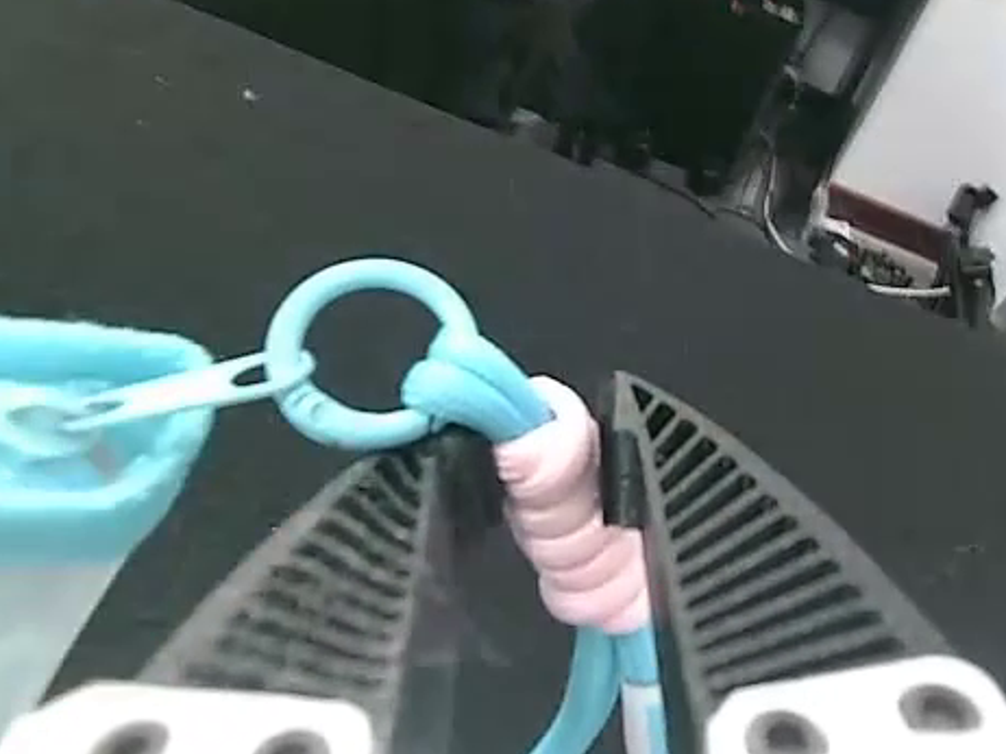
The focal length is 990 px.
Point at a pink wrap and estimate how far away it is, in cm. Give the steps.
Pixel: (569, 539)
Edge pixels: (536, 433), (615, 633)
Apparent span = √((615 - 536)² + (633 - 433)²) = 215 px
Physical span ≈ 2.9 cm
Depth = focal length × physical span / apparent span = 990 × 2.9 / 215 = 13.4 cm
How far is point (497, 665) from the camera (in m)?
0.302
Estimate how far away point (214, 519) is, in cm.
31.3
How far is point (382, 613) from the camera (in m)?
0.087
